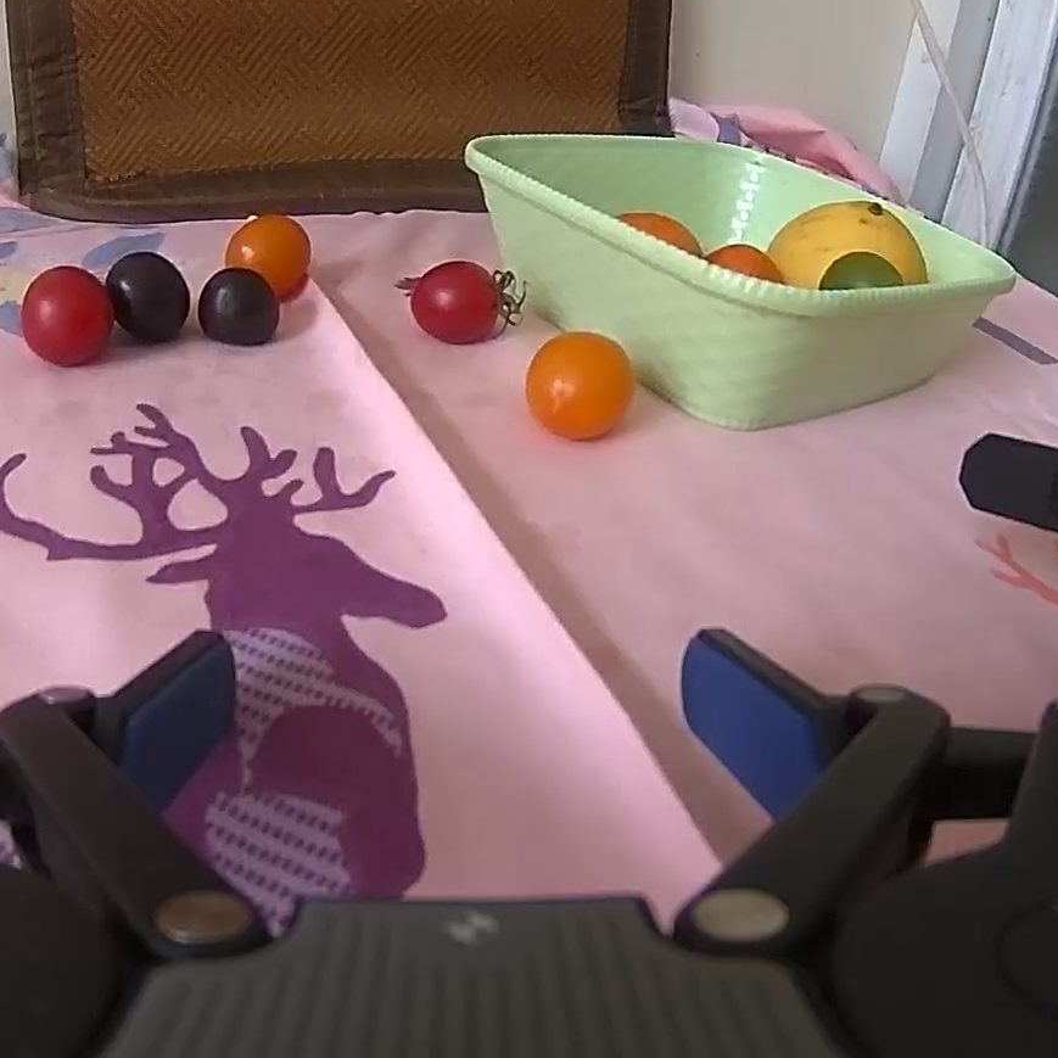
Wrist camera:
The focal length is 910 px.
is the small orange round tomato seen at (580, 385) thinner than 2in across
Yes
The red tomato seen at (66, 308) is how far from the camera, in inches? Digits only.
9.7
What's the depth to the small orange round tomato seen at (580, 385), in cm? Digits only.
24.5
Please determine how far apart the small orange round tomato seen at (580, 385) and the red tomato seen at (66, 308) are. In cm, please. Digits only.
15.0
